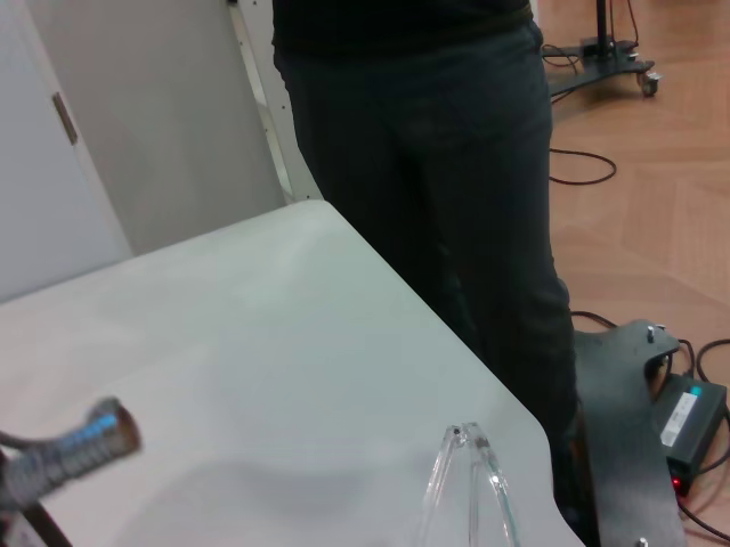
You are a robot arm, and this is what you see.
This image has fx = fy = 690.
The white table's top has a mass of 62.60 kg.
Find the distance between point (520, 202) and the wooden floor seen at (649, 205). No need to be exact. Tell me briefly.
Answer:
My estimate is 1285 millimetres.
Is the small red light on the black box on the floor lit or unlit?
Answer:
It is lit.
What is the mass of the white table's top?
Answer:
62.60 kg
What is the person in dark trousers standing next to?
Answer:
The person is standing next to a white table.
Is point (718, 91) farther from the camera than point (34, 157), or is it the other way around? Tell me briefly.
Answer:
Point (718, 91) is farther.
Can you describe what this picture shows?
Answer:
A person in dark clothes stands beside a white table with rounded corners, with clear gripper fingers at the bottom edge and black cables on the wooden floor behind.
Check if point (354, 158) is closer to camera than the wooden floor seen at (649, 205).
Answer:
yes
